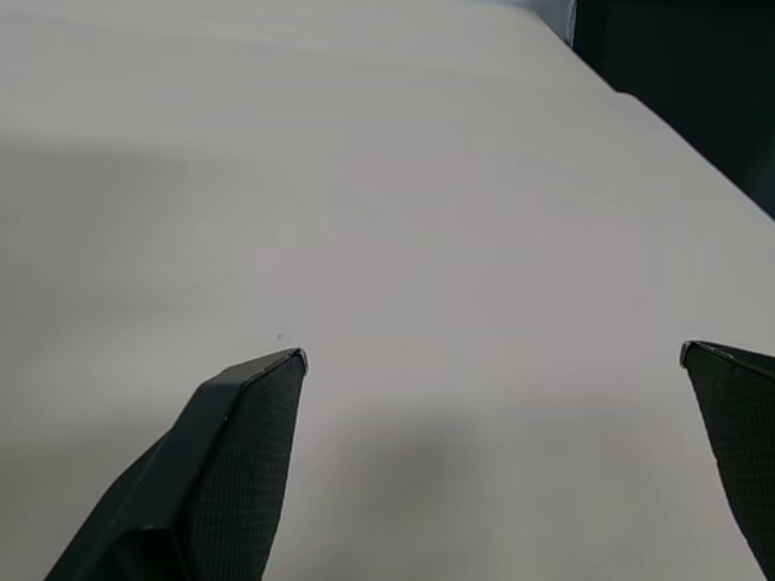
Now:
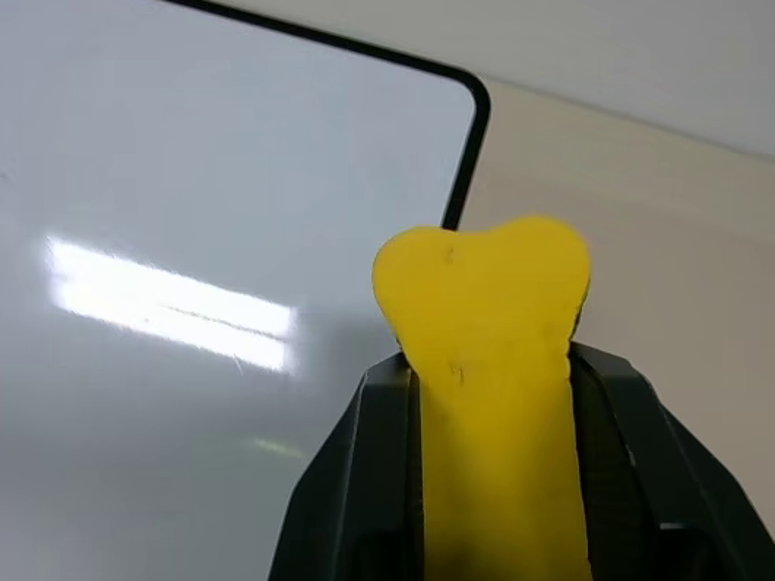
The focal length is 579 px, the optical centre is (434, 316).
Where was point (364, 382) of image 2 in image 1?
on the gripper
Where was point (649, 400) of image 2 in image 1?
on the gripper
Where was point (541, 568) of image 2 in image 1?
moved
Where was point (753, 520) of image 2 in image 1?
on the gripper
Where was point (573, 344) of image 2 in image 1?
on the gripper
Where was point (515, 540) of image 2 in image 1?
moved
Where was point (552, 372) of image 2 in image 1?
moved
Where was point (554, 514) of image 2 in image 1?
moved
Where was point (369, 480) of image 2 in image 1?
on the gripper
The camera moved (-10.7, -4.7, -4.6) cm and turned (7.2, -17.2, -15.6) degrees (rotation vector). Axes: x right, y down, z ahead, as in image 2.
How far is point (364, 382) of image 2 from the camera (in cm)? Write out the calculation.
Match in image 1: it moves with the camera, so can't triangulate
Depth ~ 9.0 cm
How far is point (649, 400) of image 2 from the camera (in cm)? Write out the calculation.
Match in image 1: it moves with the camera, so can't triangulate
Depth ~ 8.0 cm
